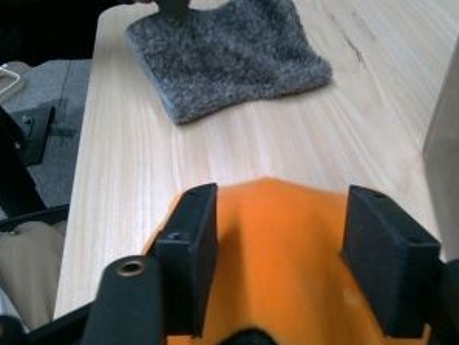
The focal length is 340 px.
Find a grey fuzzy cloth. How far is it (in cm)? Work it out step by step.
Pixel: (227, 58)
Opposite edges: (149, 74), (303, 32)
Size in pixels = √((303 − 149)² + (74 − 32)²) = 160 px
Real size ≈ 14.0 cm
Distance = focal length × real size ÷ size in pixels = 340 × 14.0 ÷ 160 = 29.8 cm
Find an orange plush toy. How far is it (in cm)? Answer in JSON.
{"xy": [282, 235], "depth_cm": 10.6}
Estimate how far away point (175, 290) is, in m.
0.07
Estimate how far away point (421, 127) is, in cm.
26.2
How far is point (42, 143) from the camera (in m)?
1.22
